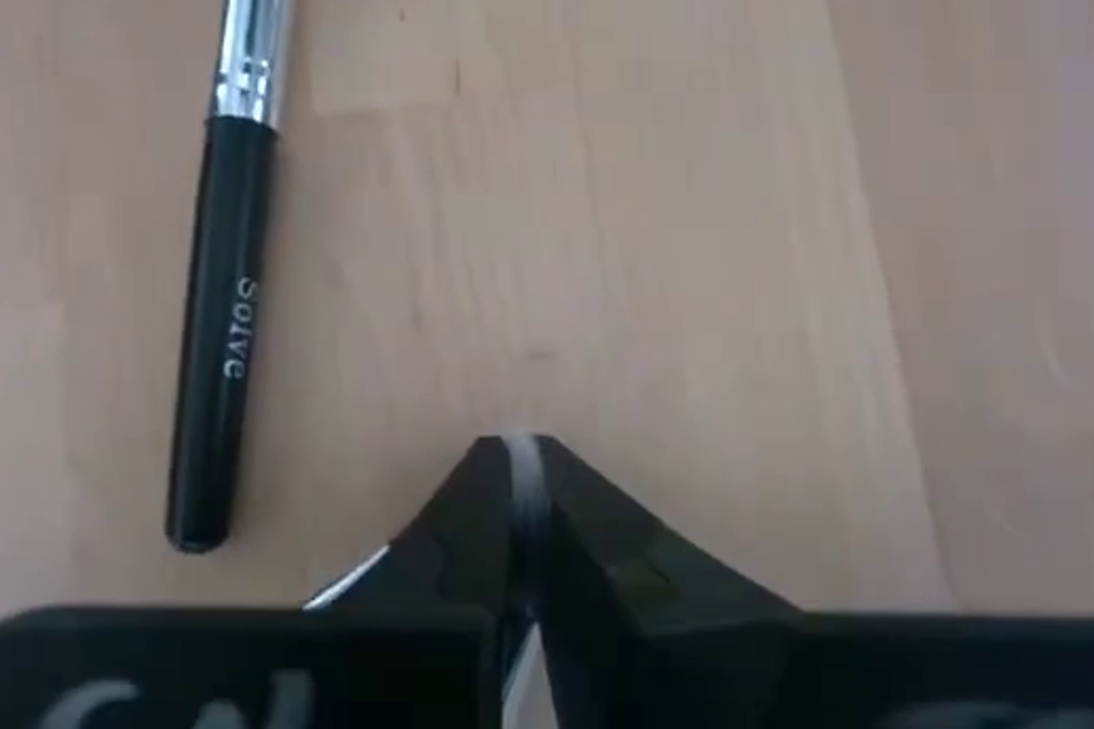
What is the length of the black handle located at (231, 189) at its widest or tallest, whichever is longer? (in m)
Answer: 0.068 meters.
Measure the width of the black handle located at (231, 189) from the image. (in m)
Answer: 0.010 meters.
What depth would a depth sensor at the camera report for the black handle located at (231, 189)? (in m)
Answer: 0.107 meters.
